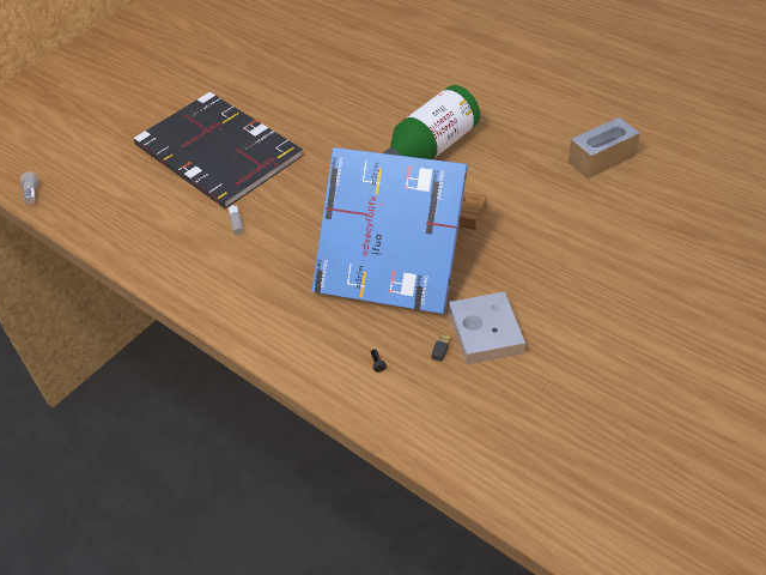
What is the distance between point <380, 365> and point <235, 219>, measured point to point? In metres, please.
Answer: 0.311
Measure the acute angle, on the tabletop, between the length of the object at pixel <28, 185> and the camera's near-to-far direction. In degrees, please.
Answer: 12
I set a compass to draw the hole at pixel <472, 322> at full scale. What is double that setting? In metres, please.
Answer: 0.022
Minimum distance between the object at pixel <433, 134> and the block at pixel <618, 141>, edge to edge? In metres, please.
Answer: 0.133
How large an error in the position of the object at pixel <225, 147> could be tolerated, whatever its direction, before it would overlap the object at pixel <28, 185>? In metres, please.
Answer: 0.146
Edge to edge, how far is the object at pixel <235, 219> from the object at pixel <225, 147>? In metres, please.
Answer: 0.010
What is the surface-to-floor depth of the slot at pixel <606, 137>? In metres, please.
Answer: 0.017
